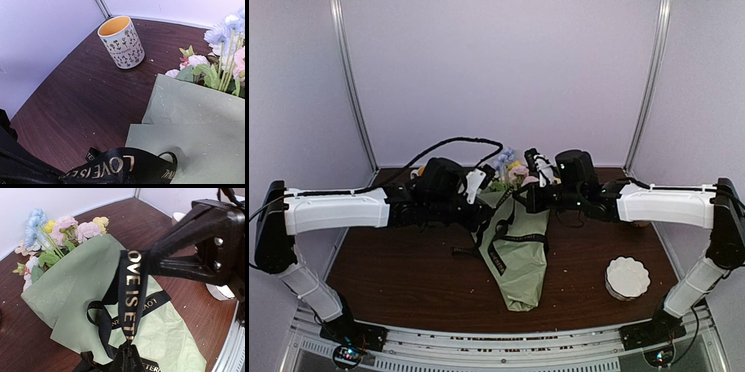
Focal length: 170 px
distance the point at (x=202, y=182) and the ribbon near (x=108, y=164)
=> About 166 millimeters, straight-line.
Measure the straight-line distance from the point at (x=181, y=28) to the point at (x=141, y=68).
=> Looks like 193 millimeters.
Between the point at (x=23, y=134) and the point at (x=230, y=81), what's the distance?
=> About 581 millimeters apart.
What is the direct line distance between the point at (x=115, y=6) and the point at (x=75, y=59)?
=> About 312 millimeters.
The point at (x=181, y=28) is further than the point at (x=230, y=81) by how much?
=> I'd say 219 millimeters.
